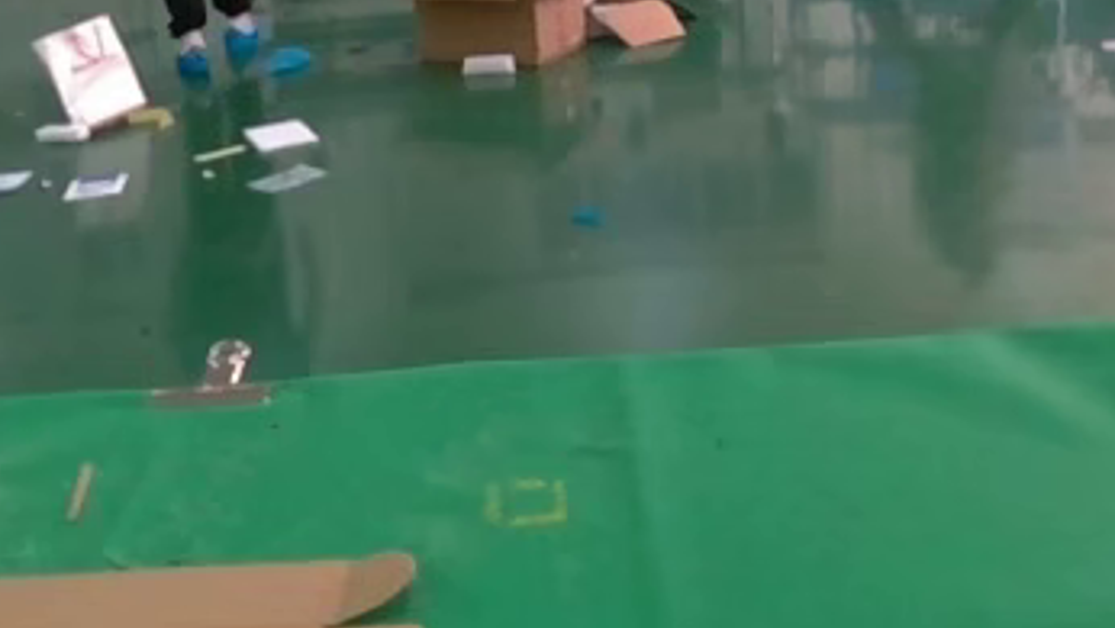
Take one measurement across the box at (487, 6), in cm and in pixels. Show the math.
Physical span ~ 60.9 cm
Edges: (415, 12), (586, 0)
Span in the image = sqrt((586 - 415)**2 + (12 - 0)**2) = 171 px
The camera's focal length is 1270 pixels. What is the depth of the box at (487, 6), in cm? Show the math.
Depth = focal length * physical span / span in the image = 1270 * 60.9 / 171 = 452.3 cm
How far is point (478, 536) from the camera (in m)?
0.60
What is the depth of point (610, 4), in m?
4.84
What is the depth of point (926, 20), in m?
5.00
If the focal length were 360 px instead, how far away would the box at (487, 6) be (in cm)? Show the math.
Depth = focal length * physical span / span in the image = 360 * 60.9 / 171 = 128.2 cm
